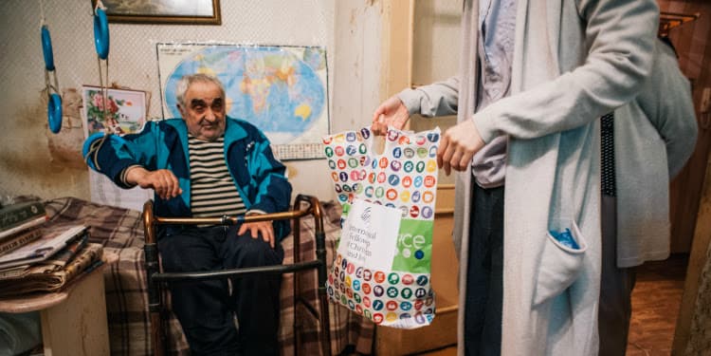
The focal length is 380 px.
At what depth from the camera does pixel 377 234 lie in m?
0.89

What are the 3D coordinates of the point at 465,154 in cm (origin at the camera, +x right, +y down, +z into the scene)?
(22, -5, 73)

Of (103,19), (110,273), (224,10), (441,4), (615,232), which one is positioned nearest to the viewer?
(615,232)

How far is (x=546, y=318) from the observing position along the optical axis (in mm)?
739

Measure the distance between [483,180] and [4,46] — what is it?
8.50 ft

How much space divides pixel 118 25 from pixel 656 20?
245 cm

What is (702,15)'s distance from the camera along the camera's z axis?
8.82 ft

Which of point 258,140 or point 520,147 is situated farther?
point 258,140

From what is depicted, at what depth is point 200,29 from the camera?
2.24 meters

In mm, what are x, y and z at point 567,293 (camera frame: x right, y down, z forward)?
(423, 231, 751)

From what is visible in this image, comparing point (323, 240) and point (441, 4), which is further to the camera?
point (441, 4)

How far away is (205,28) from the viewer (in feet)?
7.37

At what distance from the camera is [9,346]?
1.05 metres

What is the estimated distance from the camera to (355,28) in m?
2.02

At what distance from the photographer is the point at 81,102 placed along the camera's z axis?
7.09 feet

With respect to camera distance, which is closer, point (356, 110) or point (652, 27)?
point (652, 27)

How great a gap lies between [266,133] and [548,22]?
1.95 m

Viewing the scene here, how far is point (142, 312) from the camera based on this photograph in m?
1.49

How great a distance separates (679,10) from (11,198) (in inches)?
172

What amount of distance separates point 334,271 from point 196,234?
803 millimetres

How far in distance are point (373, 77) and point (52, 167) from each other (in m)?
1.95

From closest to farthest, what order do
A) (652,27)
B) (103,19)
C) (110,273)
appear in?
(652,27)
(103,19)
(110,273)

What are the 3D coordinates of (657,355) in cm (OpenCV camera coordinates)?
(138, 81, 172)
